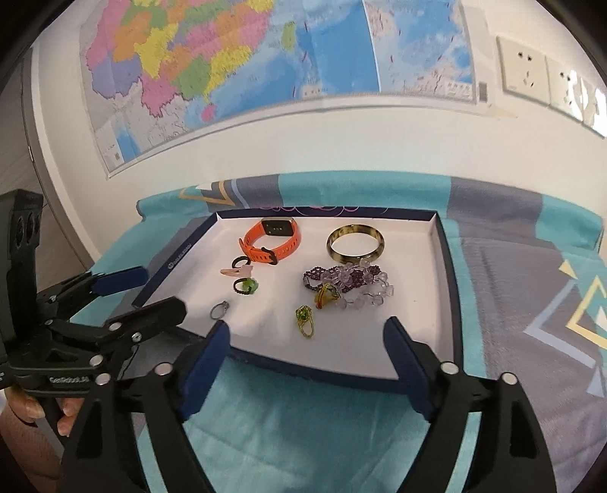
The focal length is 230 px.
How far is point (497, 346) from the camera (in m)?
0.128
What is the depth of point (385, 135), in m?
0.267
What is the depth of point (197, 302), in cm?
22.8
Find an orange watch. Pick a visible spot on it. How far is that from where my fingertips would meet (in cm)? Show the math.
Where the fingertips would meet: pixel (307, 325), depth ≈ 12.9 cm
Orange watch: pixel (268, 226), depth ≈ 28.3 cm
Forward = object depth - fingertip depth = 28.3 - 12.9 = 15.4 cm
Right of the fingertips ≈ -4.6 cm
Down from the fingertips ≈ -8.0 cm
Total distance = √(forward² + right² + down²) = √(15.4² + (-4.6)² + (-8.0)²) = 18.0 cm
